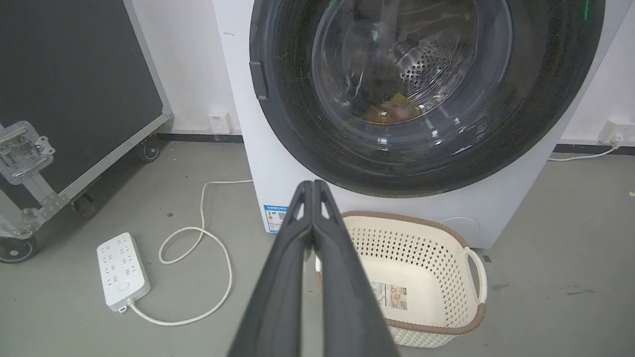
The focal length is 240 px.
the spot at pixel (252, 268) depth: 65.5 centimeters
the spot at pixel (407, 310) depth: 54.7 centimeters
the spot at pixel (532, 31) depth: 32.0 centimeters
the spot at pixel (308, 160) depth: 49.1 centimeters
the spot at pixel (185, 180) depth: 99.8 centimeters
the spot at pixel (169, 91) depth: 110.7 centimeters
